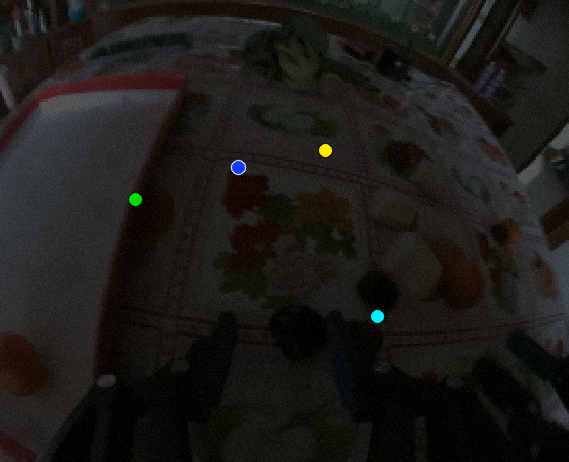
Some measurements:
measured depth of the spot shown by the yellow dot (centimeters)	20.4
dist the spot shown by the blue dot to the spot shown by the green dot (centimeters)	7.8
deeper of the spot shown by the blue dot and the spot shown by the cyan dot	spot shown by the blue dot
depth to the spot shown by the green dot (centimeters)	11.4
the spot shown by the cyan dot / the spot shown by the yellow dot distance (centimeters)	13.6
